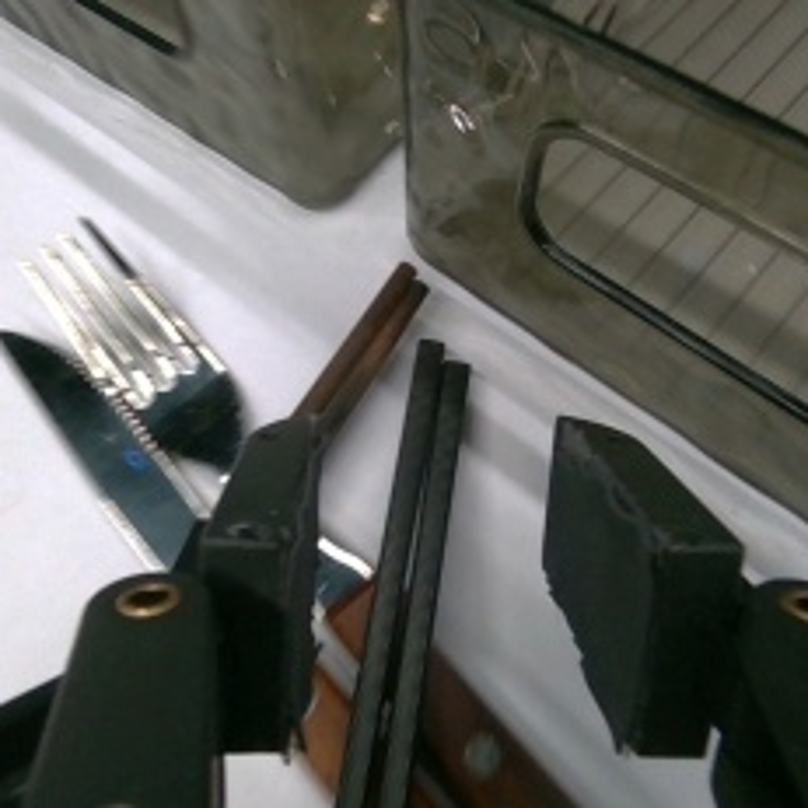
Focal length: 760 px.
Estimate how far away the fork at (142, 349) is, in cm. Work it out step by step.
True size ≈ 2.5 cm
Edges: (102, 387), (178, 316)
Size in pixels = sqrt((178 - 102)^2 + (387 - 316)^2) = 104 px
Distance from the camera = focal length * true size / size in pixels = 760 * 2.5 / 104 = 18.3 cm
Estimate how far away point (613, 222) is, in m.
0.182
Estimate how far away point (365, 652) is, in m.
0.137
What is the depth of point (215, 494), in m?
0.162
